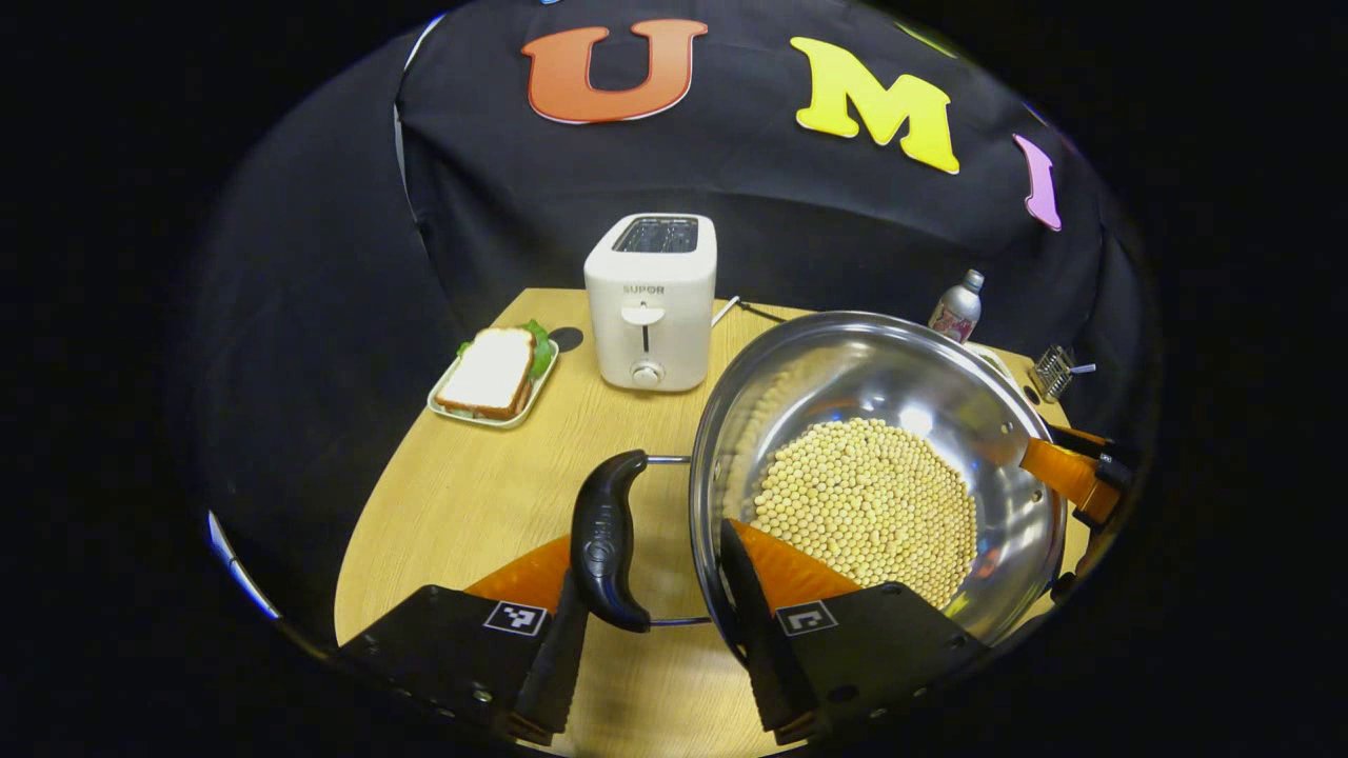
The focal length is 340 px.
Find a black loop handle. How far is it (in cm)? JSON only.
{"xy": [601, 519], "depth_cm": 11.4}
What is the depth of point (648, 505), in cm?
26.8
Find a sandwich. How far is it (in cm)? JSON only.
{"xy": [508, 354], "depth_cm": 34.8}
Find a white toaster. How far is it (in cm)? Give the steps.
Pixel: (653, 259)
Edge pixels: (589, 299), (713, 303)
Size in pixels = sqrt((713 - 589)^2 + (303 - 299)^2) = 124 px
Real size ≈ 10.9 cm
Distance = focal length * real size / size in pixels = 340 * 10.9 / 124 = 29.9 cm
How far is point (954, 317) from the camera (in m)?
0.302
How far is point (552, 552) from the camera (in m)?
0.112
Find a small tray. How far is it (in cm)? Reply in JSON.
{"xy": [512, 422], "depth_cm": 30.7}
